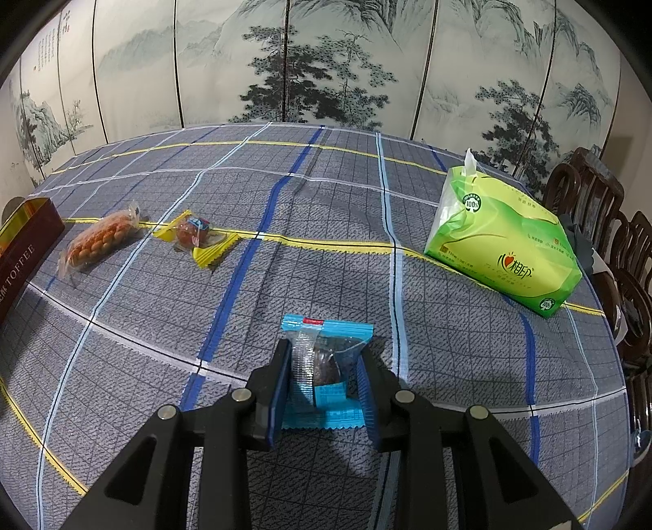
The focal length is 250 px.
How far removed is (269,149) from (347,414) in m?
0.337

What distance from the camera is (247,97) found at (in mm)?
727

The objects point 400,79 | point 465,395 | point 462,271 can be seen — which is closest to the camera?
point 465,395

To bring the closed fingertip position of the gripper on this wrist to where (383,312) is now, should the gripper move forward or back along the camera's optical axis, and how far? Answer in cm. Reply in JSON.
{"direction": "forward", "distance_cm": 2.0}

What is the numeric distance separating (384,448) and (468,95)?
1.070m

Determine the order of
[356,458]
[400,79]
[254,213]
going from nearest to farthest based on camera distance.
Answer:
[356,458], [254,213], [400,79]

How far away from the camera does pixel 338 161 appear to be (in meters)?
0.293

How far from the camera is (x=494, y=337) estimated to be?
5.32 inches

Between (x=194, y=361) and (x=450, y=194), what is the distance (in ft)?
0.672

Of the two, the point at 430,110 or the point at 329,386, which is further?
the point at 430,110

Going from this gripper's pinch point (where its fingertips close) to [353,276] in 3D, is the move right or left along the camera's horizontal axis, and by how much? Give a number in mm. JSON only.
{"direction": "right", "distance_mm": 21}

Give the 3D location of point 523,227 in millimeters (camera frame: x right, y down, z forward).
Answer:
(149, -41, 138)

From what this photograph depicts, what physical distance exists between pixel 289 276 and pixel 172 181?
217mm

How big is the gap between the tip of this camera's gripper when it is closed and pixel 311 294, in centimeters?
3.8

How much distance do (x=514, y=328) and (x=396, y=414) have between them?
0.130m

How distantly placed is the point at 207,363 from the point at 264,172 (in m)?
0.218

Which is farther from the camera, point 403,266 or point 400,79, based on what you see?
point 400,79

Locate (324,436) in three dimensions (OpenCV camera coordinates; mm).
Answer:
(2, 72, 100)

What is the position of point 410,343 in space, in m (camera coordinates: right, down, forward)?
(0.051, 0.035, 0.135)

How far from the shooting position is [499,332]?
13.6cm

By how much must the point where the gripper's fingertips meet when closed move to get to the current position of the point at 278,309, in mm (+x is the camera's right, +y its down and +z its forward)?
(-26, -20, 17)

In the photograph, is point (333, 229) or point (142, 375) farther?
point (333, 229)

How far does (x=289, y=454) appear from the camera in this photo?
9.3cm

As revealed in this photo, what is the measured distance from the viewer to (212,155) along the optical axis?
0.300 meters

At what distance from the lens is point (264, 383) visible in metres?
0.082

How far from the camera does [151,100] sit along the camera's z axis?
0.702 meters

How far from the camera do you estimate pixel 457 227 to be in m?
0.155
